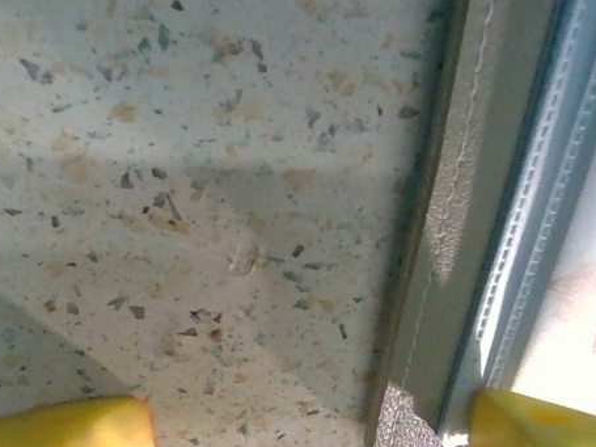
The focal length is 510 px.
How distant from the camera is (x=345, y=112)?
2.89 inches

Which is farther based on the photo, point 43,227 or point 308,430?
point 308,430

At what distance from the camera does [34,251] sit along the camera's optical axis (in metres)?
0.075

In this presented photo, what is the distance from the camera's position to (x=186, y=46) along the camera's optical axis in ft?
0.221

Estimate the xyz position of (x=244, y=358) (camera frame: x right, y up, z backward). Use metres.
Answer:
(-0.009, -0.023, -0.086)

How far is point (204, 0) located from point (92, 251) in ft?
0.128

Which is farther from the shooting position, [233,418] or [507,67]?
[233,418]

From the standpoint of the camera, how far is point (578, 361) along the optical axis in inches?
3.62

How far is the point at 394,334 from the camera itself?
3.41 inches

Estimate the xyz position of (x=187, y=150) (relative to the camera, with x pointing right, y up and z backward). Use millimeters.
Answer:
(-16, 10, -72)

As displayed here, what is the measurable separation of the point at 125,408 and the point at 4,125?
49mm

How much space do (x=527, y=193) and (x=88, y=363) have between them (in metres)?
0.074

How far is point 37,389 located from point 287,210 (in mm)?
51

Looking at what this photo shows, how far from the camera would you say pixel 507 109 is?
73 millimetres

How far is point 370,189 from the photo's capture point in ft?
0.256

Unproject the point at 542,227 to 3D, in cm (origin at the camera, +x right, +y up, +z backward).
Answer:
(3.8, -0.1, -7.9)

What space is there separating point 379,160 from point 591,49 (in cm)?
3.2

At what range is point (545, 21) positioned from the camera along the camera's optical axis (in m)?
0.068

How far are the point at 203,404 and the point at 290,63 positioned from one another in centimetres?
5.9

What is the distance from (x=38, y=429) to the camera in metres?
0.073
